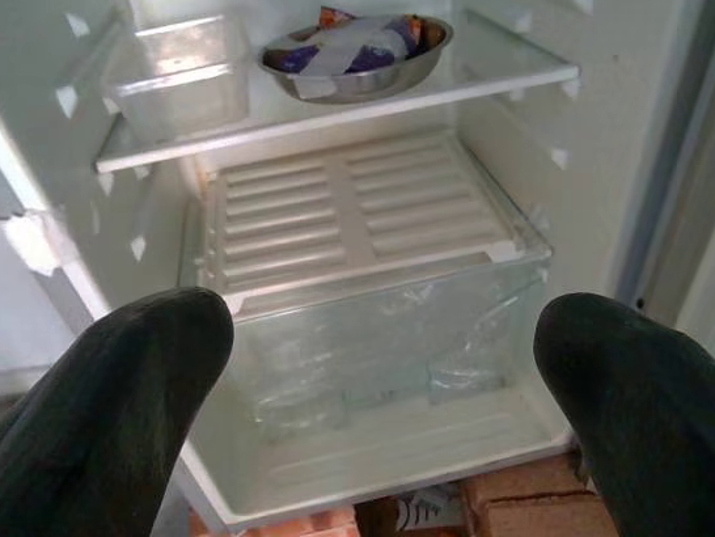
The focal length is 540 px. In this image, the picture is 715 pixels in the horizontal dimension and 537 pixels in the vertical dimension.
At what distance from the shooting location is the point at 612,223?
1.364 feet

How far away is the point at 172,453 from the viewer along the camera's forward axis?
8.2cm

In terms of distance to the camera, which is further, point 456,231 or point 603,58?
point 456,231

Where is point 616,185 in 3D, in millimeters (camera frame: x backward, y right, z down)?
(-403, 192, -62)

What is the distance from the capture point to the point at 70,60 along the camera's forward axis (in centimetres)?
37.5

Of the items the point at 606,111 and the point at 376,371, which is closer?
the point at 606,111

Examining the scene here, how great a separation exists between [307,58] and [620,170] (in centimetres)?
24.8

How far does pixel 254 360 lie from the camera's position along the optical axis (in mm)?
564

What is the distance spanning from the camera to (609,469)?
83 millimetres

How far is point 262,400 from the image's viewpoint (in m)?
0.608

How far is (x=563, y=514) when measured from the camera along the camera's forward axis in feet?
1.928

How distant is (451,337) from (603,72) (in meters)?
0.303

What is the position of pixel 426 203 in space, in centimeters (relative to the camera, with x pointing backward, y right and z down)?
(-55.4, 7.0, -6.6)

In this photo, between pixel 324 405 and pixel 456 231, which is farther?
pixel 324 405

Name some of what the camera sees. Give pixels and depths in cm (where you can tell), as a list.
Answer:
- clear crisper drawer (380, 338)
- white slatted cover (355, 214): 55.5 cm
- clear plastic tub (178, 70)
- bowl (352, 53): 40.9 cm

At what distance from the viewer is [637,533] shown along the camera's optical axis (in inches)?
3.00

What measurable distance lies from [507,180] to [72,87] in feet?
1.353

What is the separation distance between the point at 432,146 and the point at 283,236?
22.4cm
